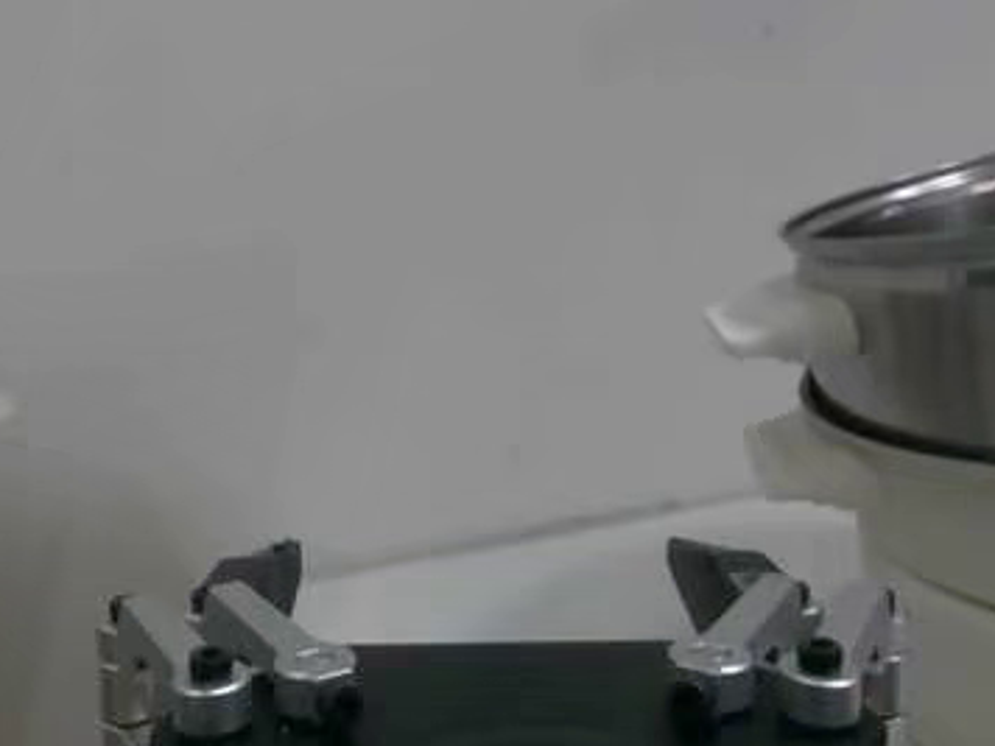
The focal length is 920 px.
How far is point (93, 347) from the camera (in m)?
0.747
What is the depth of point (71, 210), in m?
0.731
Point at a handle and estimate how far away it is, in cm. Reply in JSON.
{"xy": [786, 322], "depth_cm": 34.3}
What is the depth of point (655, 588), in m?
0.583
